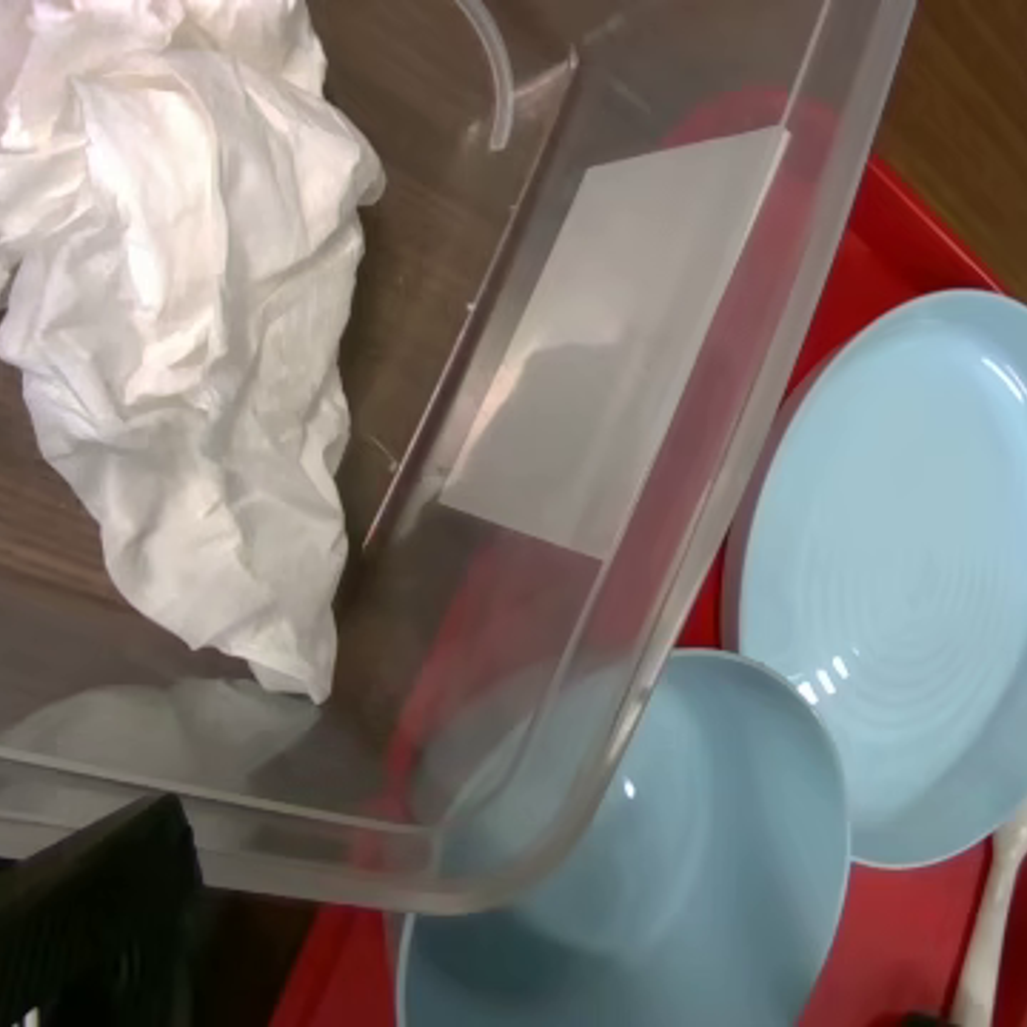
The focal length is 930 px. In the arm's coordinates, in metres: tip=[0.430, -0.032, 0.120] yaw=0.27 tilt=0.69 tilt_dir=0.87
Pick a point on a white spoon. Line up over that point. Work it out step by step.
White spoon: at (1014, 840)
Where the gripper would land: (313, 621)
Gap right in the image ≈ 0.258 m
Gap up in the image ≈ -0.112 m
Image right, in the arm's axes = (cos(yaw), sin(yaw)) = (cos(0.27), sin(0.27)) = (0.964, 0.267)
Image up, in the arm's axes = (-sin(yaw), cos(yaw)) = (-0.267, 0.964)
Move = gap right × image right + gap up × image up = 0.258 × (0.964, 0.267) + (-0.112) × (-0.267, 0.964) = (0.279, -0.039) m
New position = tip + move = (0.430, -0.032) + (0.279, -0.039) = (0.709, -0.071) m
Length of the move = √(0.279² + (-0.039)²) = 0.282 m
Lined up already (within 0.02 m)? 0.282 ≥ 0.02, so no
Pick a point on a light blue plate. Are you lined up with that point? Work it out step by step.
Light blue plate: at (925, 537)
Where the gripper would land: (313, 621)
Gap right in the image ≈ 0.202 m
Gap up in the image ≈ 0.009 m
Image right, in the arm's axes = (cos(yaw), sin(yaw)) = (cos(0.27), sin(0.27)) = (0.964, 0.267)
Image up, in the arm's axes = (-sin(yaw), cos(yaw)) = (-0.267, 0.964)
Move = gap right × image right + gap up × image up = 0.202 × (0.964, 0.267) + 0.009 × (-0.267, 0.964) = (0.192, 0.063) m
New position = tip + move = (0.430, -0.032) + (0.192, 0.063) = (0.622, 0.031) m
Length of the move = √(0.192² + 0.063²) = 0.202 m
Lined up (within 0.02 m)? 0.202 ≥ 0.02, so no
